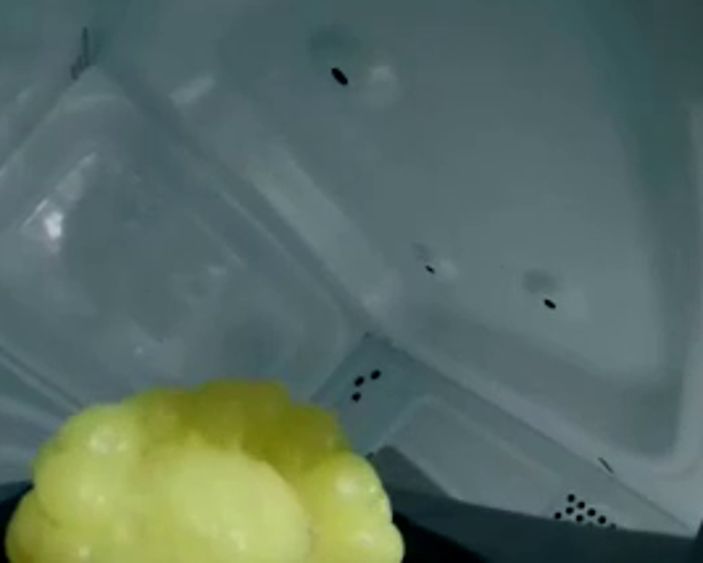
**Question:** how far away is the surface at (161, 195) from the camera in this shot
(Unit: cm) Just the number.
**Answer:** 21.6

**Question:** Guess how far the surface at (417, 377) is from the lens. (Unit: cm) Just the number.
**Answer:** 27.9

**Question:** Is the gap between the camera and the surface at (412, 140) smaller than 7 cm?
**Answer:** No

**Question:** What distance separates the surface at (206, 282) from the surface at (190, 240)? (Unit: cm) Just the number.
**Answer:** 3.0

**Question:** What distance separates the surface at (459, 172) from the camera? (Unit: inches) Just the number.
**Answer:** 6.1

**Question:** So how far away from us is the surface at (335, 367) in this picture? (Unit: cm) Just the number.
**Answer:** 32.1

